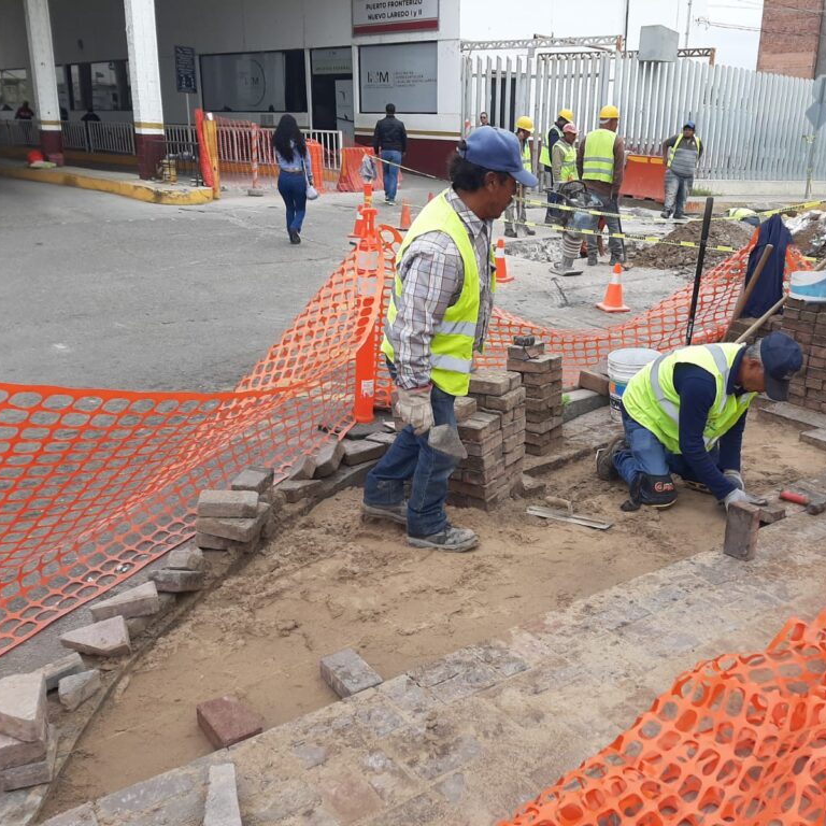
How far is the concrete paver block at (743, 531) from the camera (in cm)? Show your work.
Edges: (745, 503), (737, 560)
True size ≈ 26.5 cm
Size in the image = √((745 − 737)² + (560 − 503)²) = 58 px
Focal length ≈ 840 px
Distance = focal length × true size / size in the image = 840 × 26.5 / 58 = 383.8 cm
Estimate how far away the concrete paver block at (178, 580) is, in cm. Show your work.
Edges: (152, 579), (202, 583)
True size ≈ 21.8 cm
Size in the image = √((202 − 152)² + (583 − 579)²) = 50 px
Distance = focal length × true size / size in the image = 840 × 21.8 / 50 = 366.2 cm
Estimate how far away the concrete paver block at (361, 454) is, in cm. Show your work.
Edges: (342, 447), (387, 446)
True size ≈ 25.8 cm
Size in the image = √((387 − 342)² + (447 − 446)²) = 45 px
Distance = focal length × true size / size in the image = 840 × 25.8 / 45 = 481.6 cm
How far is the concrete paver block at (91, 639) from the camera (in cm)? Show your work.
Edges: (61, 644), (127, 626)
True size ≈ 26.5 cm
Size in the image = √((127 − 61)² + (644 − 626)²) = 68 px
Distance = focal length × true size / size in the image = 840 × 26.5 / 68 = 327.4 cm
